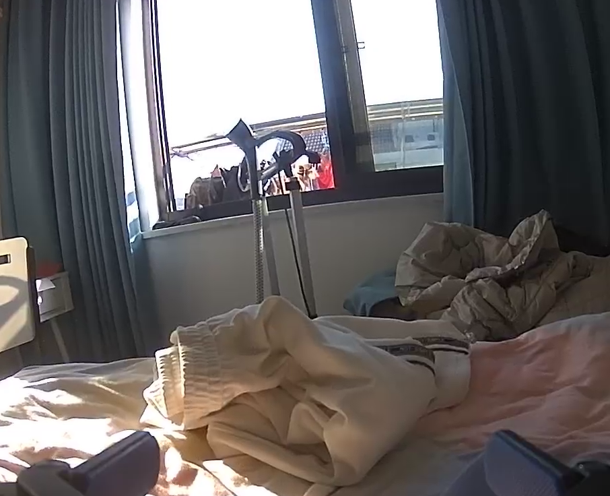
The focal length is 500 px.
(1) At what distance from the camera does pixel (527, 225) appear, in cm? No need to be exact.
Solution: 130
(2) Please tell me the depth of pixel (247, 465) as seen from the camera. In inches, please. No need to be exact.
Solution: 18
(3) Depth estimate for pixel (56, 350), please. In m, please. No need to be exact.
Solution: 1.85
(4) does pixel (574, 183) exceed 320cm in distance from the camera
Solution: No.
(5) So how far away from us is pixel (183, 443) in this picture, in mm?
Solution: 496
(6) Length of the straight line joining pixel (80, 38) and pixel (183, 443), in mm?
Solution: 1938
